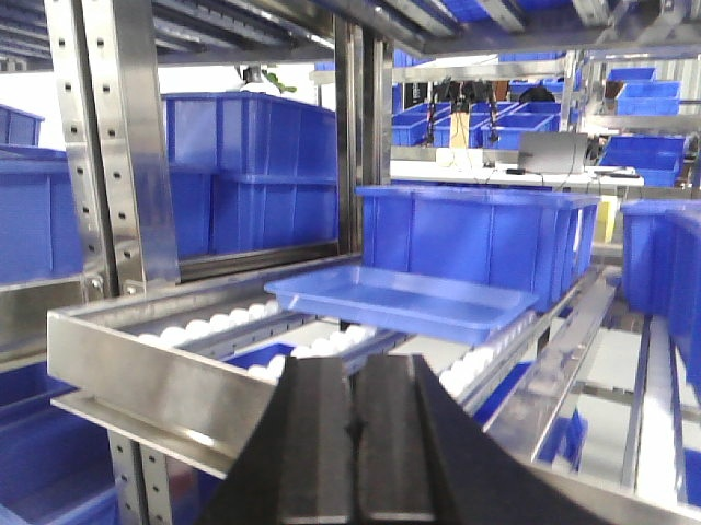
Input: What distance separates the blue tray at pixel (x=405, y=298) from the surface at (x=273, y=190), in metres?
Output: about 0.406m
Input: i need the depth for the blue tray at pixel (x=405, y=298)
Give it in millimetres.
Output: about 806mm
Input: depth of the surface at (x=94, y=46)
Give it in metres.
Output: about 0.641m
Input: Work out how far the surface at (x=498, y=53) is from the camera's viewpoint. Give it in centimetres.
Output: about 113.7cm
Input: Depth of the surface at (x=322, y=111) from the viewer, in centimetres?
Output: about 118.8cm
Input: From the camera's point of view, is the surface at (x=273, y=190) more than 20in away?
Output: yes
